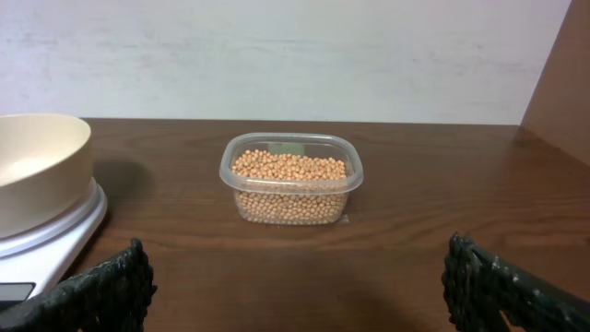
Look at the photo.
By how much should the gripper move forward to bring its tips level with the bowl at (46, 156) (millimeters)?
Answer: 247 mm.
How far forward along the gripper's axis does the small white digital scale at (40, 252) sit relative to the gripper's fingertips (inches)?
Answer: 5.6 in.
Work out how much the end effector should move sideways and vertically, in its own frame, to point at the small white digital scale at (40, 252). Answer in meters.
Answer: 0.235 m to the left, 0.118 m down.
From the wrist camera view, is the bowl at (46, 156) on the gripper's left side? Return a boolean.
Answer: True
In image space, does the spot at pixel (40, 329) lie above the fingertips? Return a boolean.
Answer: False.
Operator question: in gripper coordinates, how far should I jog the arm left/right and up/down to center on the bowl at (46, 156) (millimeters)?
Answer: 291 mm to the left, 65 mm down.
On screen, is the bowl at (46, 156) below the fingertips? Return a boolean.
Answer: False.
